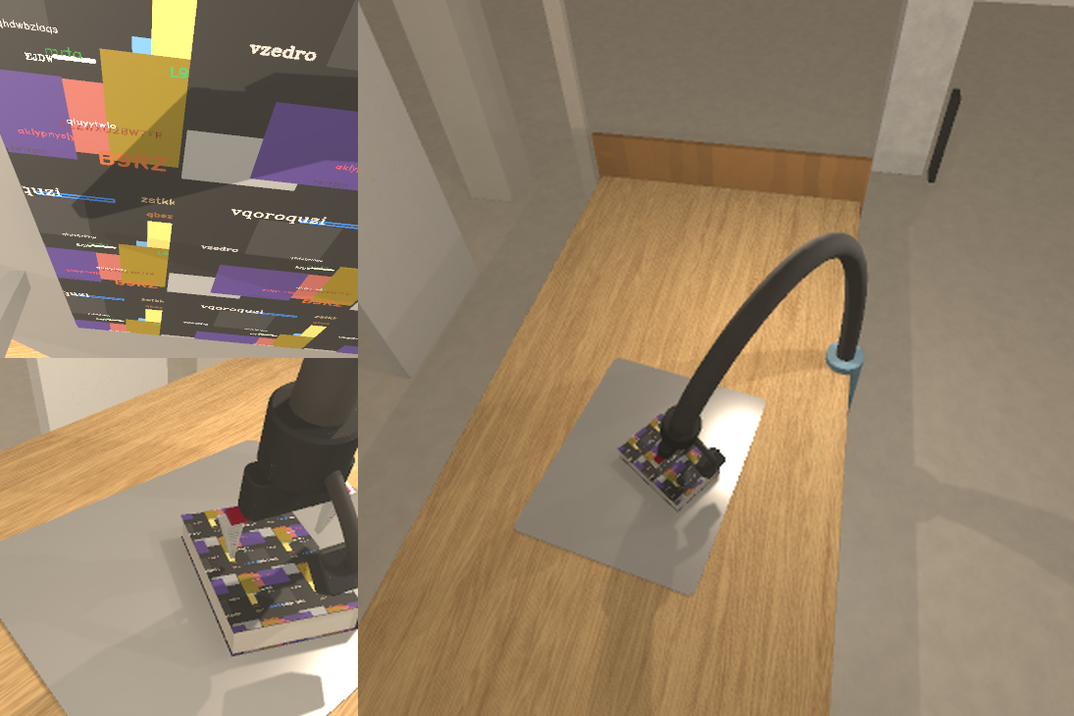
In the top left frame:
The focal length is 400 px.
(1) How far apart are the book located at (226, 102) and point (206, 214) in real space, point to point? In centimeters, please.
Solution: 3.5
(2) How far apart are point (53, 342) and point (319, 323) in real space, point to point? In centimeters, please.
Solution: 23.5
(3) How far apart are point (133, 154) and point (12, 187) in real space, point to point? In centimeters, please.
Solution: 8.7
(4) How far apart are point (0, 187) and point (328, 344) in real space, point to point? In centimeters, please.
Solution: 14.5
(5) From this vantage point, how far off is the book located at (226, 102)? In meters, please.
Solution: 0.067
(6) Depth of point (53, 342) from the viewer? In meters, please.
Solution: 0.313
